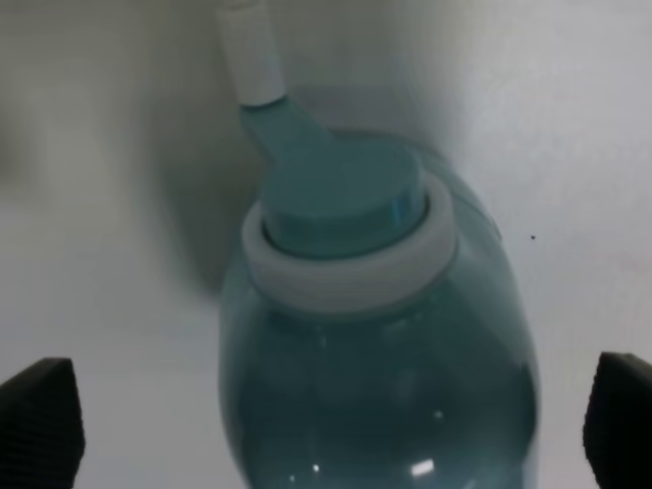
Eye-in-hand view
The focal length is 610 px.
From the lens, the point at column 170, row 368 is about one hundred eighty-nine millimetres away.
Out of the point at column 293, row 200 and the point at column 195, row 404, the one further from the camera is the point at column 195, row 404.
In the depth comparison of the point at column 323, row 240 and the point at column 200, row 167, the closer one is the point at column 323, row 240.
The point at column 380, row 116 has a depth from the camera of one hundred forty-five millimetres.
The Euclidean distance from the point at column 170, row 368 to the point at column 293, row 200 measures one hundred fifteen millimetres.
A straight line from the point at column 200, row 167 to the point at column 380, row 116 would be forty-six millimetres long.
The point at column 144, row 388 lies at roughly one hundred ninety-four millimetres from the camera.
